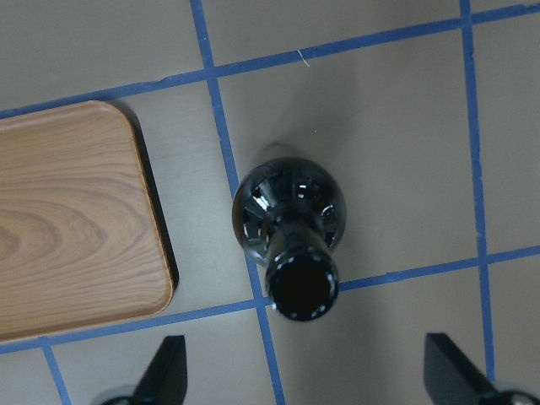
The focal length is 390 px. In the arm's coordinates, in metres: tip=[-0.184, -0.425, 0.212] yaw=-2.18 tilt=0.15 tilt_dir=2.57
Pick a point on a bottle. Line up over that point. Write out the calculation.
Bottle: pixel (300, 240)
Going straight down, the gripper lands at: (296, 297)
Gap right in the image ≈ 0.004 m
Gap up in the image ≈ 0.024 m
Image right, in the arm's axes = (cos(yaw), sin(yaw)) = (cos(-2.18), sin(-2.18)) = (-0.572, -0.820)
Image up, in the arm's axes = (-sin(yaw), cos(yaw)) = (0.820, -0.572)
Move = gap right · image right + gap up · image up = 0.004 · (-0.572, -0.820) + 0.024 · (0.820, -0.572) = (0.017, -0.017) m
New position = tip + move = (-0.184, -0.425) + (0.017, -0.017) = (-0.167, -0.442) m
Distance to move = √(0.017² + (-0.017)²) = 0.024 m
Lined up already (within 0.02 m)? 0.024 ≥ 0.02, so no
